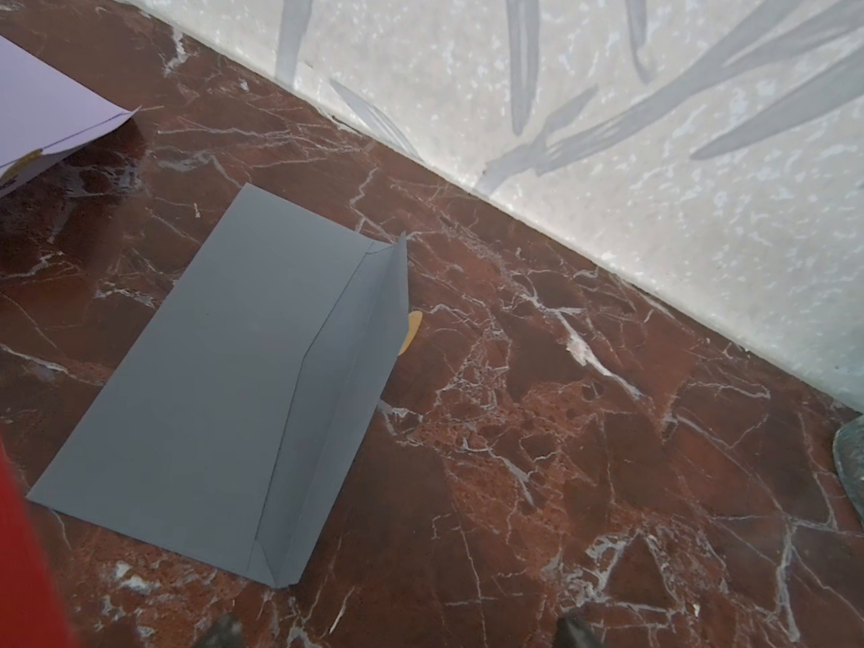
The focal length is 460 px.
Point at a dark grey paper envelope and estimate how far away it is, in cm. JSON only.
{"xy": [204, 458], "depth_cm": 21.9}
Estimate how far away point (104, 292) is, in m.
0.246
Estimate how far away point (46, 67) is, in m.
0.309
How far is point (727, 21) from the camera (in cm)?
30.0
